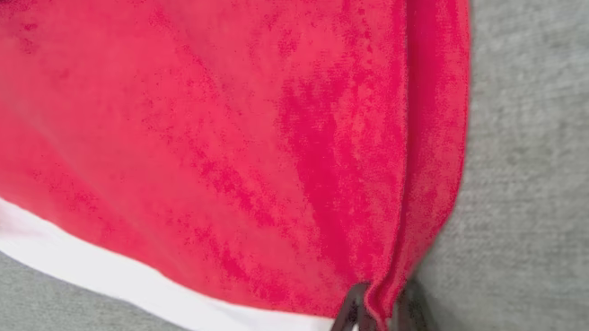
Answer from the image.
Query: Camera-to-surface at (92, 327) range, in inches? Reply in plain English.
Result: Around 7.5 inches.
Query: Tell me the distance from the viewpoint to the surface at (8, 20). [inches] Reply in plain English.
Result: 6.8 inches.
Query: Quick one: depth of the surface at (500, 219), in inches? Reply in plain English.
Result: Maybe 3.5 inches.
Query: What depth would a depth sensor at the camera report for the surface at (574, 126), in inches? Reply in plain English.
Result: Roughly 3.1 inches from the viewpoint.
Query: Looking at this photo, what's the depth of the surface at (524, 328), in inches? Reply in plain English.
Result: The depth is 3.4 inches.
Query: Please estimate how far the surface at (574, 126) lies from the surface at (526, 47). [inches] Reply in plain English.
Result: Somewhere around 0.7 inches.
